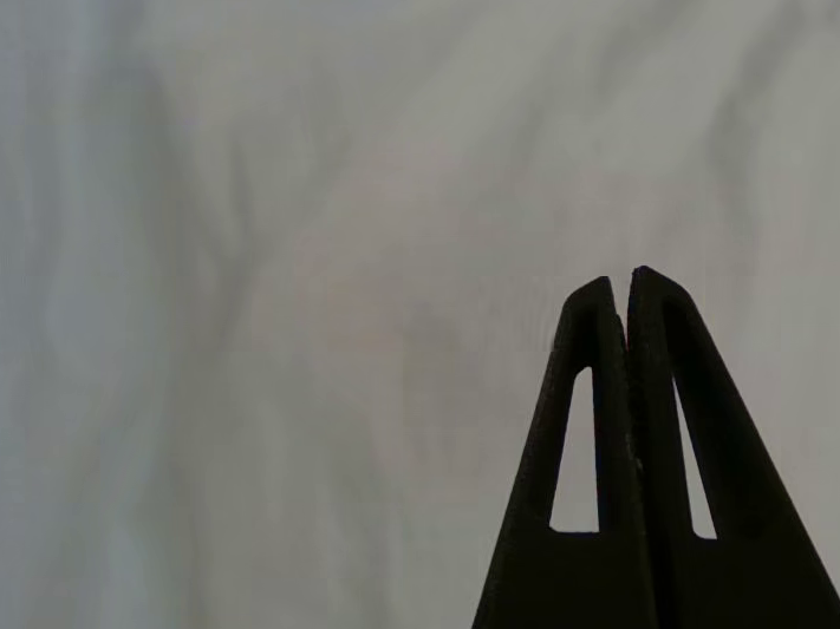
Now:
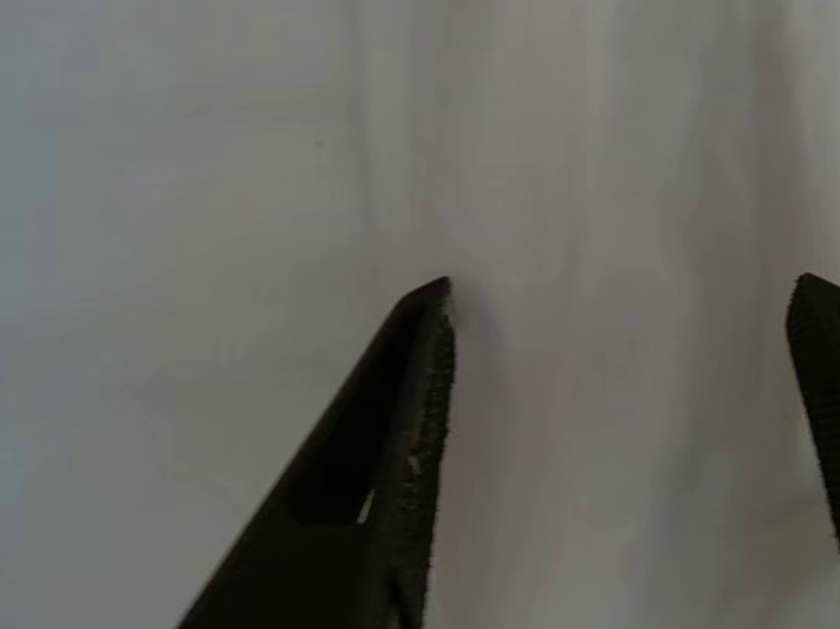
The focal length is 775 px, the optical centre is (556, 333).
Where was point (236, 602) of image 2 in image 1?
on the gripper
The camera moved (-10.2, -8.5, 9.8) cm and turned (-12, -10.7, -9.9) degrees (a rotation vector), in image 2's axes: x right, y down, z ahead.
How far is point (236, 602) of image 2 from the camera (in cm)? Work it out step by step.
Match in image 1: it moves with the camera, so can't triangulate
Depth ≈ 7.7 cm
